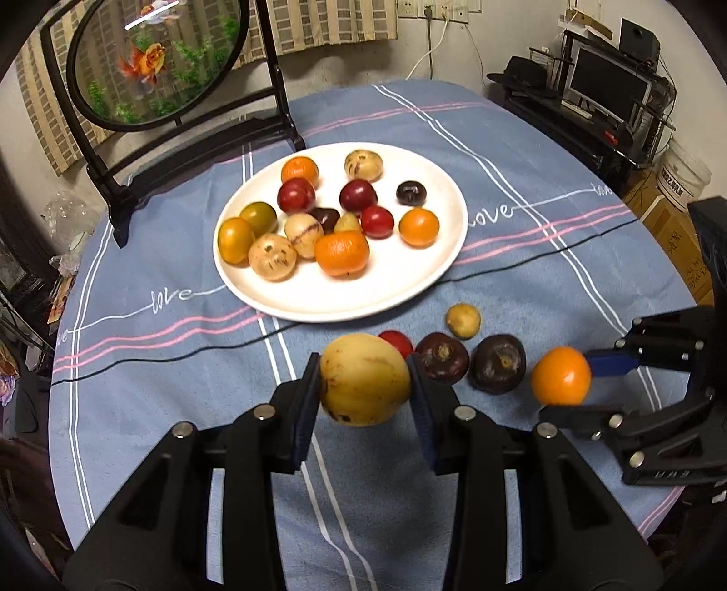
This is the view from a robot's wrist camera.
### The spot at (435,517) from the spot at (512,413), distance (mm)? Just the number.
96

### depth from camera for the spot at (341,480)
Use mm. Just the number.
159

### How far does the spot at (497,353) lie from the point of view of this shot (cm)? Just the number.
18.4

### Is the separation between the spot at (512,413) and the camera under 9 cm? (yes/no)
No

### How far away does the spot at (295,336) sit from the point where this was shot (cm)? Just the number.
22.5

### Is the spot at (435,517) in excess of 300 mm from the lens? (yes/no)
No

